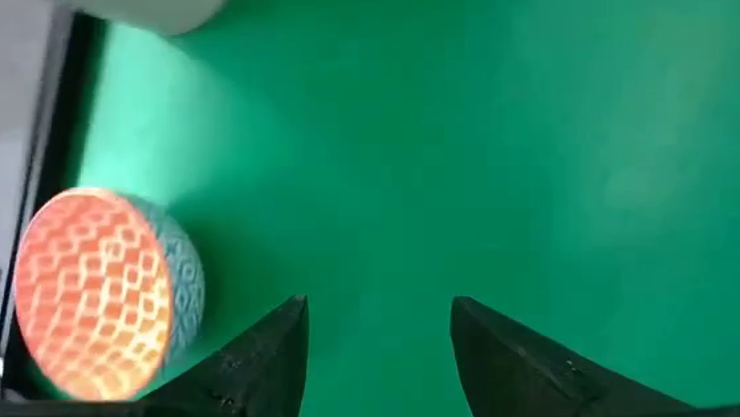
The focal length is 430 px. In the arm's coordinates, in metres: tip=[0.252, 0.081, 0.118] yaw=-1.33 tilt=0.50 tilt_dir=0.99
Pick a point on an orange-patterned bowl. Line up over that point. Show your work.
Orange-patterned bowl: pixel (109, 288)
Going straight down, the gripper lands at: (445, 278)
Offset right in the picture ~ -0.191 m
Offset up in the picture ~ -0.008 m
Picture right, in the arm's axes = (cos(yaw), sin(yaw)) = (cos(-1.33), sin(-1.33)) = (0.238, -0.971)
Picture up, in the arm's axes = (-sin(yaw), cos(yaw)) = (0.971, 0.238)
Move = offset right * picture right + offset up * picture up = -0.191 * (0.238, -0.971) + (-0.008) * (0.971, 0.238) = (-0.053, 0.184) m
Target = tip + move = (0.252, 0.081) + (-0.053, 0.184) = (0.199, 0.265) m
Distance to move = sqrt((-0.053)**2 + 0.184**2) = 0.191 m
Already lined up (within 0.02 m)? 0.191 >= 0.02, so no
